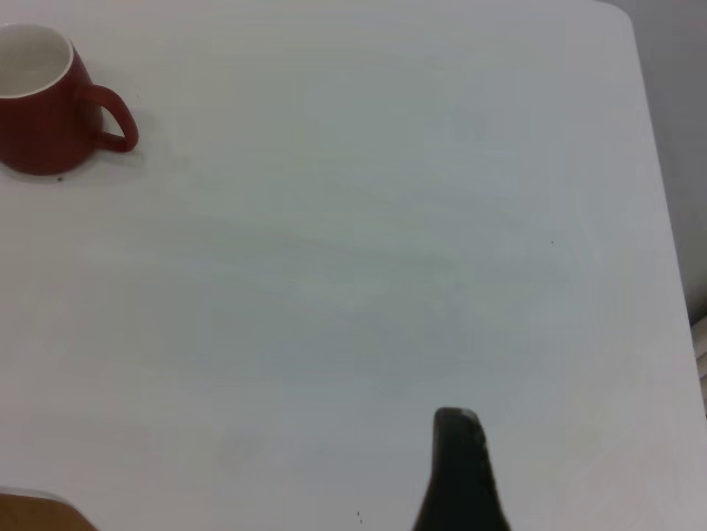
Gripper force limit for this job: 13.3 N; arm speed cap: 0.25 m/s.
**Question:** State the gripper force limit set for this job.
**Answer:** 13.3 N

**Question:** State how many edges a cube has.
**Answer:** A cube has 12 edges.

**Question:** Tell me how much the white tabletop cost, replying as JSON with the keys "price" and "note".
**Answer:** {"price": null, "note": "The photo can't show what the tabletop cost."}

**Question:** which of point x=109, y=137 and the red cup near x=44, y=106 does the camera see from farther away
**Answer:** point x=109, y=137

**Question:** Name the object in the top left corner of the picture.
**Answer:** A dark red mug

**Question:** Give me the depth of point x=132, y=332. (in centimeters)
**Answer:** 49.7

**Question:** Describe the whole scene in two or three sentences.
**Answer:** A mostly empty white tabletop fills the view, with a dark red mug with a pale interior at the upper left. A blurry black shape, probably part of the gripper, rises from the bottom edge, and part of a brown object shows in the bottom left corner. A grey area is visible past the table's right edge.

